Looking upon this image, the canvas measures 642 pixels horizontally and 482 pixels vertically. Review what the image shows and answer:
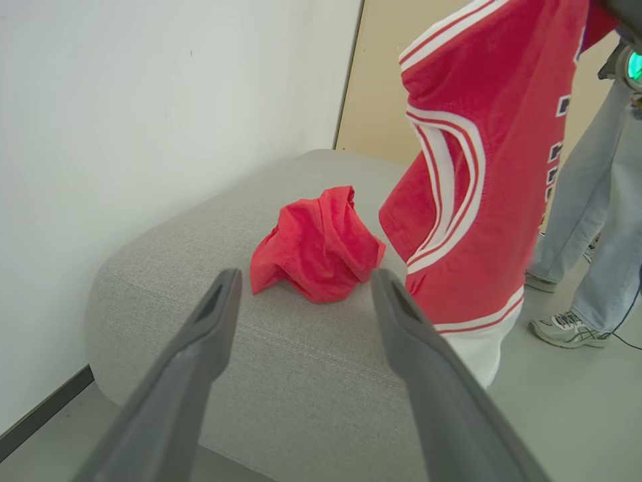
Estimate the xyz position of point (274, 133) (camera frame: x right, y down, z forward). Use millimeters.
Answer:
(-150, -352, 1082)

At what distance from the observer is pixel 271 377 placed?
13.88 inches

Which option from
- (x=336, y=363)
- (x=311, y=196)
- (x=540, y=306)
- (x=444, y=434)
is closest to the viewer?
(x=444, y=434)

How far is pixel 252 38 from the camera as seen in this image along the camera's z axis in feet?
2.546

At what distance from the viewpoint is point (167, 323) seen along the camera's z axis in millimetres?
375

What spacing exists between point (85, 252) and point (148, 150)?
0.206 m

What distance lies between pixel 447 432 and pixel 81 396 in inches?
29.39

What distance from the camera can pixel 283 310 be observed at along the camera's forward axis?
1.233 ft

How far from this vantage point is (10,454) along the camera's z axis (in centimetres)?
46.1

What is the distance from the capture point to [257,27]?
0.778 m

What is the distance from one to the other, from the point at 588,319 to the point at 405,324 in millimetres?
1185

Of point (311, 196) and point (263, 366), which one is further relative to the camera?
point (311, 196)

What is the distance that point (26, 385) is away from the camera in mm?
479

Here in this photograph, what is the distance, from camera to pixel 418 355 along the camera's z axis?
75 millimetres

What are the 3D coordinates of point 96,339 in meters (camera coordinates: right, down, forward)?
(-0.291, 0.127, 0.405)

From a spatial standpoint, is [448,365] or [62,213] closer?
[448,365]

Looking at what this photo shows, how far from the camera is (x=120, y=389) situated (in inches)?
16.50

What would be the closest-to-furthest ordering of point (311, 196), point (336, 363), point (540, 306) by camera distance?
point (336, 363), point (311, 196), point (540, 306)

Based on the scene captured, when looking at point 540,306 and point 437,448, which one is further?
point 540,306

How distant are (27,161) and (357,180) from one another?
2.139 ft

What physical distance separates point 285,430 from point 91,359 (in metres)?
0.283

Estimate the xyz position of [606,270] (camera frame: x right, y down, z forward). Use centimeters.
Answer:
(81.0, 8.2, 90.1)

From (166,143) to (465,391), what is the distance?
0.673 m
